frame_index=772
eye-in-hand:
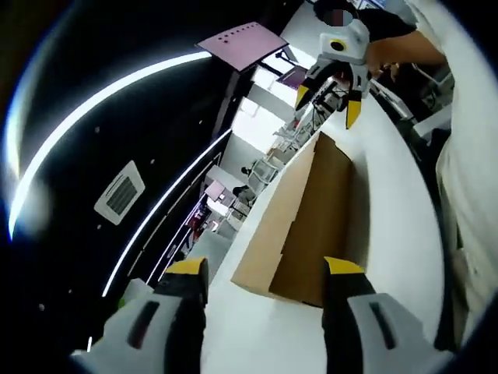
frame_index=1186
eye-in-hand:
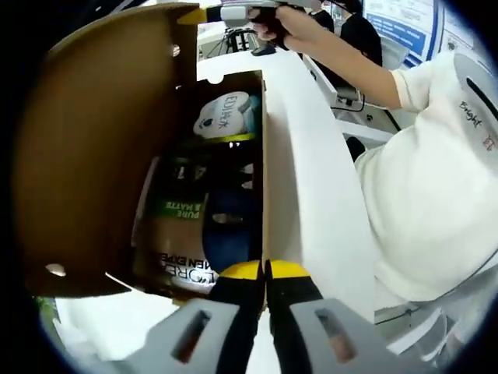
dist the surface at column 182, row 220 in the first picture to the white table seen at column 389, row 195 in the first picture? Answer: Around 5.59 meters.
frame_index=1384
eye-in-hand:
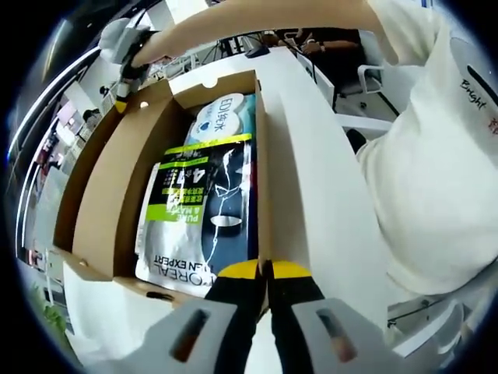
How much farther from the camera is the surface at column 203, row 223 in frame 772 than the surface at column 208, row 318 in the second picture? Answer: 3.42 meters.
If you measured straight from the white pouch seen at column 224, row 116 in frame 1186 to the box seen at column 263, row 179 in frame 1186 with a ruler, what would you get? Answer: Around 0.11 meters.
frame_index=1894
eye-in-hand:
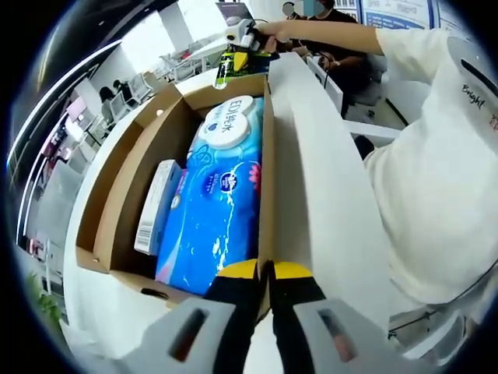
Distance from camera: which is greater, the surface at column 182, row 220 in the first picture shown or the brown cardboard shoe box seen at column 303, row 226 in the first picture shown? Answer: The surface at column 182, row 220 in the first picture shown.
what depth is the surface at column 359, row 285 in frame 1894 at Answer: Around 0.13 meters.
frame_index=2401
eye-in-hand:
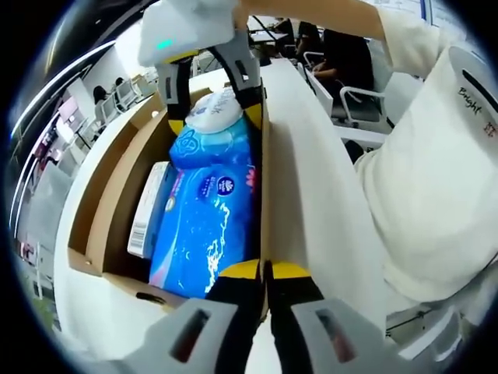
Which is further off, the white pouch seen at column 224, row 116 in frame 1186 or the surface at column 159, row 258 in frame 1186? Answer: The white pouch seen at column 224, row 116 in frame 1186.
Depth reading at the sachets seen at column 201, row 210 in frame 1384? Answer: Around 0.14 meters.
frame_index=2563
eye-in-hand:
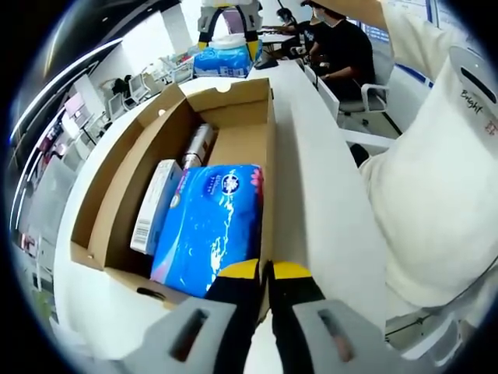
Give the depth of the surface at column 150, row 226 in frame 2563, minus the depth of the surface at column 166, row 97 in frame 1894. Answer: -0.10 meters.
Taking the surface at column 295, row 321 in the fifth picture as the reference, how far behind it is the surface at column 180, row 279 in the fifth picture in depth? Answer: Around 0.06 meters.
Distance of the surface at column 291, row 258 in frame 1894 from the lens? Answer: Around 0.16 meters.
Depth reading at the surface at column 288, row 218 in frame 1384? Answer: Around 0.19 meters.
